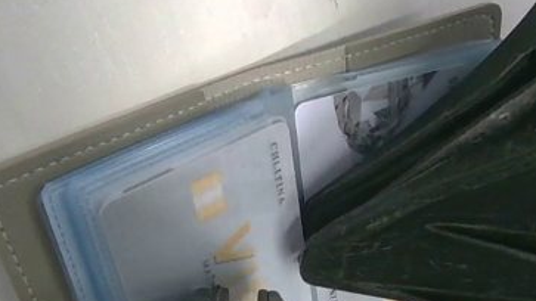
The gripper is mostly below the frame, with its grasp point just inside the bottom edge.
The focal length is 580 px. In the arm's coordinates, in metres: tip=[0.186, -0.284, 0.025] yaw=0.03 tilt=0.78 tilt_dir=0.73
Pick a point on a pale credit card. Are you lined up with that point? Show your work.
Pale credit card: pixel (177, 227)
Going straight down, the gripper lands at: (219, 281)
Offset right in the image ≈ -0.011 m
Offset up in the image ≈ 0.018 m
Image right, in the arm's axes = (cos(yaw), sin(yaw)) = (cos(0.03), sin(0.03)) = (1.000, 0.030)
Image up, in the arm's axes = (-sin(yaw), cos(yaw)) = (-0.030, 1.000)
Move = offset right * image right + offset up * image up = -0.011 * (1.000, 0.030) + 0.018 * (-0.030, 1.000) = (-0.012, 0.018) m
Target = tip + move = (0.186, -0.284) + (-0.012, 0.018) = (0.174, -0.266) m
Distance to move = sqrt((-0.012)^2 + 0.018^2) = 0.022 m
Lined up (within 0.02 m)? 0.022 >= 0.02, so no
